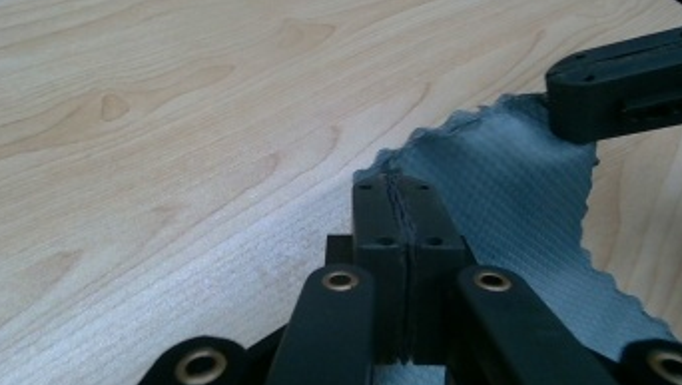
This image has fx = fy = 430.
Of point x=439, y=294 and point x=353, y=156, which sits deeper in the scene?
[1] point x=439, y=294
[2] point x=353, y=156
2

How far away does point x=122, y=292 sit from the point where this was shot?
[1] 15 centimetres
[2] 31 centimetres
1

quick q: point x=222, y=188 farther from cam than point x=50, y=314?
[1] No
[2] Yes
2

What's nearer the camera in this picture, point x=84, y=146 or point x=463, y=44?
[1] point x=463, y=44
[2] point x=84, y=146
2

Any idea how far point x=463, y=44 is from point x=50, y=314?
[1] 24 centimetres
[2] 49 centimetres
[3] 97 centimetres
1

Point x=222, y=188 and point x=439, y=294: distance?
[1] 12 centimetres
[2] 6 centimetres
1

